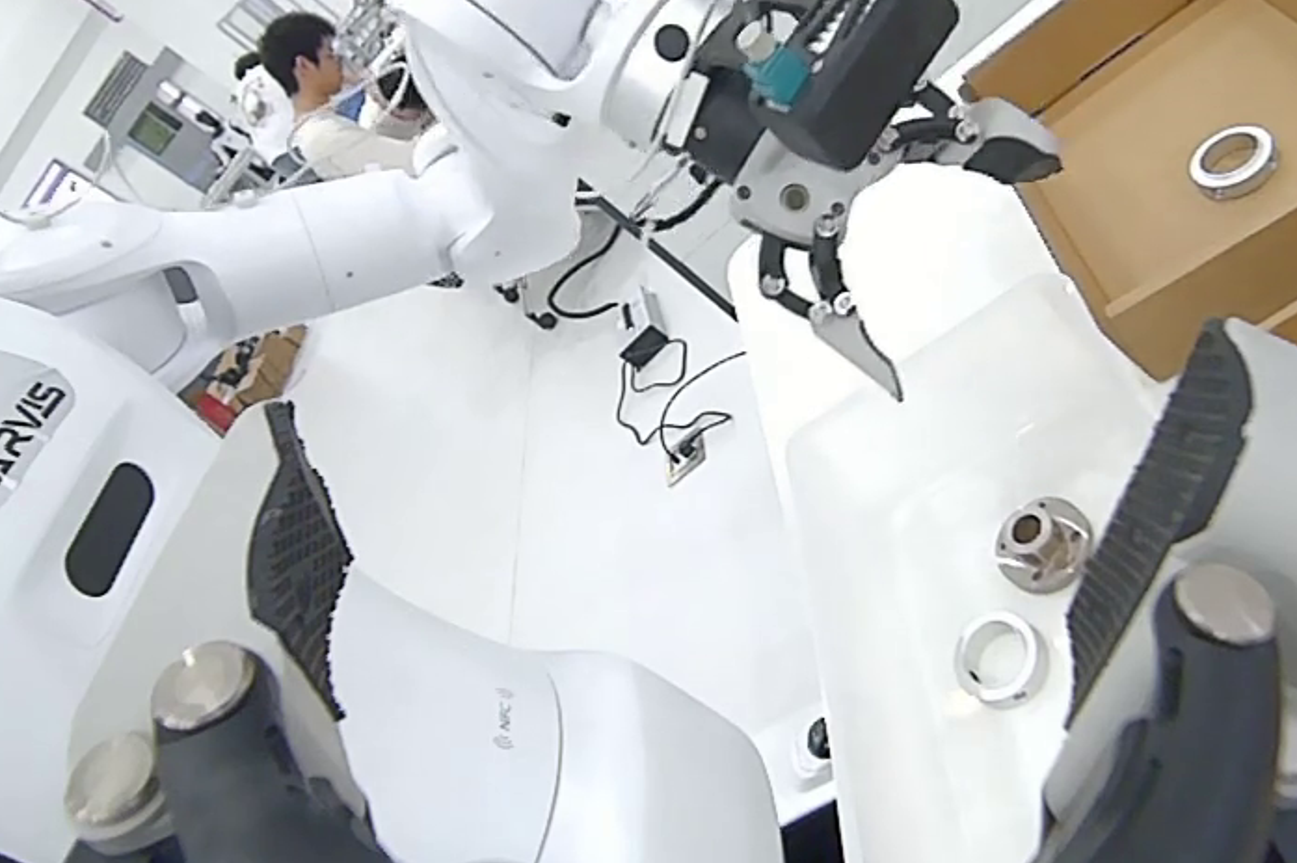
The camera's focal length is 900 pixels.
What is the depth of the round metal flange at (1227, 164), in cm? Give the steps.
Actual span ~ 5.2 cm
Opposite edges: (1194, 181), (1274, 142)
Span in the image = sqrt((1274 - 1194)**2 + (181 - 142)**2) = 89 px
Depth = focal length * actual span / span in the image = 900 * 5.2 / 89 = 52.6 cm
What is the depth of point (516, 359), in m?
3.57
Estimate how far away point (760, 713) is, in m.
1.66
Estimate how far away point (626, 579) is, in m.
2.23
